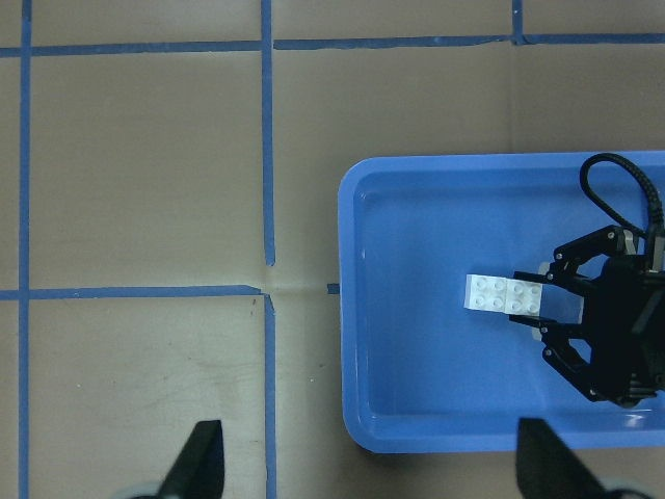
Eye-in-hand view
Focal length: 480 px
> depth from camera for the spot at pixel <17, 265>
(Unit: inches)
18.6 inches
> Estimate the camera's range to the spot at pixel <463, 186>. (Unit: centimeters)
46.3 centimeters
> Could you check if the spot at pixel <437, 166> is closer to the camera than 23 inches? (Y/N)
Y
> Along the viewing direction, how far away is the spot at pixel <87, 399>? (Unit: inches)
18.4 inches
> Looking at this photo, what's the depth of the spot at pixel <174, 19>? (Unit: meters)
0.477 meters
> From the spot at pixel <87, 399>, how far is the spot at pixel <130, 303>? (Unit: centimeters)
10.2 centimeters
